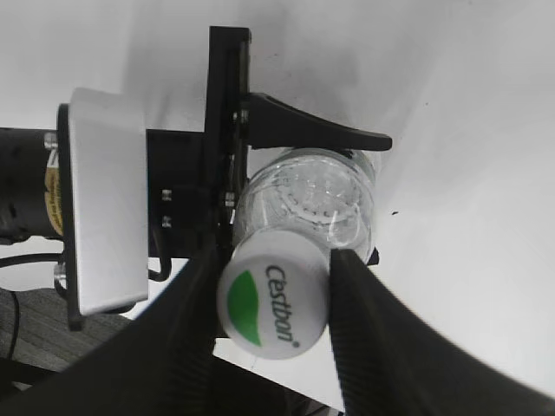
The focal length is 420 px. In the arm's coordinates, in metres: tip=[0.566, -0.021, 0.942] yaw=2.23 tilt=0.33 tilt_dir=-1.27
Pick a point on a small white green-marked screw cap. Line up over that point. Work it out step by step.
Small white green-marked screw cap: pixel (271, 301)
Where the gripper would land: (275, 281)
Offset right in the image ≈ 0.003 m
Offset up in the image ≈ 0.004 m
Image right, in the arm's axes = (cos(yaw), sin(yaw)) = (cos(2.23), sin(2.23)) = (-0.612, 0.790)
Image up, in the arm's axes = (-sin(yaw), cos(yaw)) = (-0.790, -0.612)
Move = offset right × image right + offset up × image up = 0.003 × (-0.612, 0.790) + 0.004 × (-0.790, -0.612) = (-0.005, 0.000) m
Goal = tip + move = (0.566, -0.021) + (-0.005, 0.000) = (0.561, -0.021) m
Distance to move = √((-0.005)² + 0.000²) = 0.005 m
Lined up before moving (within 0.02 m)? 0.005 < 0.02, so yes
